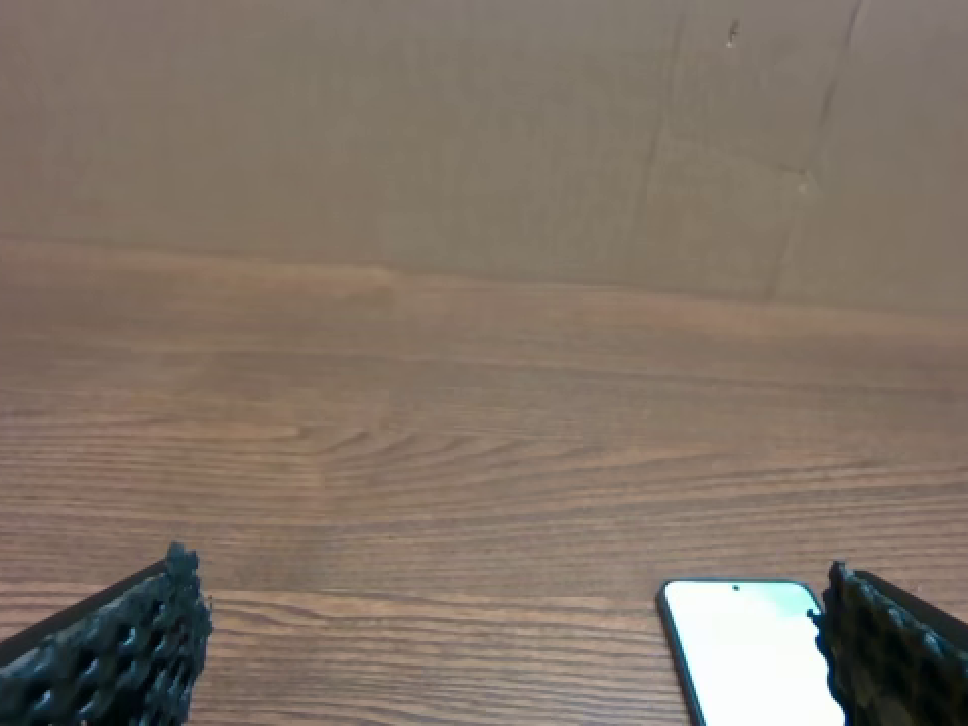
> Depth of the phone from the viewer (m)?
0.299
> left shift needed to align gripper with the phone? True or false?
false
